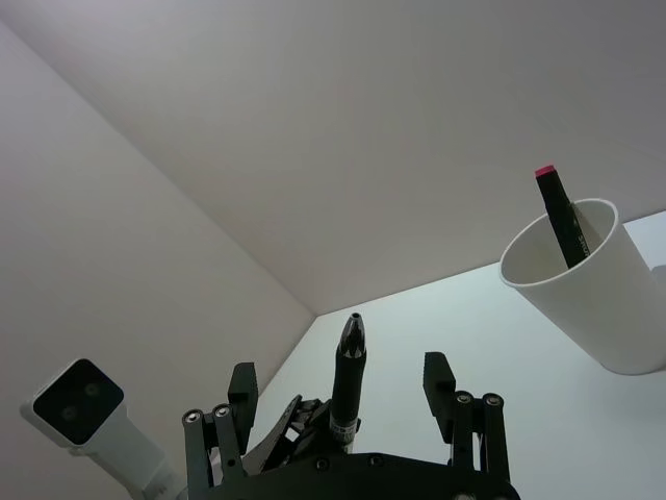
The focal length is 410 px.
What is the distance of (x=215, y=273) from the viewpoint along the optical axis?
0.85m

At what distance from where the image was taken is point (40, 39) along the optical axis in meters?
0.75

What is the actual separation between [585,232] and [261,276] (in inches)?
27.09

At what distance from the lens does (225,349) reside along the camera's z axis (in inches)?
31.92

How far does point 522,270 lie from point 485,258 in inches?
9.60

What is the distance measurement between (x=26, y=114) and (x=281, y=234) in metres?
0.51

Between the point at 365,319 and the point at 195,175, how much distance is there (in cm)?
43.8

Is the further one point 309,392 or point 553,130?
point 309,392

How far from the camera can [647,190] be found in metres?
0.39

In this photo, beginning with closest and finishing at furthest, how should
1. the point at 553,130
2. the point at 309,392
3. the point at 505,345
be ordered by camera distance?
the point at 553,130
the point at 505,345
the point at 309,392

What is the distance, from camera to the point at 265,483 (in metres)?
0.11

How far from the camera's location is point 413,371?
522mm

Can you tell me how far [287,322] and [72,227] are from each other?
45.2 centimetres

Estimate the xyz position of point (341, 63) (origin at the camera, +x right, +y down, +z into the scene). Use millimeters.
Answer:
(13, -215, 468)

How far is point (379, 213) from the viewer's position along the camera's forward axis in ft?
2.01

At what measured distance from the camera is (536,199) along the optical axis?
46.1 centimetres

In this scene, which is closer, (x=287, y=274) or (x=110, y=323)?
(x=110, y=323)

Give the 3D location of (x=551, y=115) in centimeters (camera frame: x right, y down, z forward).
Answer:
(21.1, -13.0, 38.9)

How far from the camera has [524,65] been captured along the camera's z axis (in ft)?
1.22

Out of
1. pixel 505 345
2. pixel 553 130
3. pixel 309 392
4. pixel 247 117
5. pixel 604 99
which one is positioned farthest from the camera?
pixel 309 392

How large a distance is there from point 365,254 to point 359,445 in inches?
12.06

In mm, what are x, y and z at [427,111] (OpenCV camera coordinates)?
(108, -155, 456)

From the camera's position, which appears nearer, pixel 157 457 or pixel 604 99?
pixel 157 457
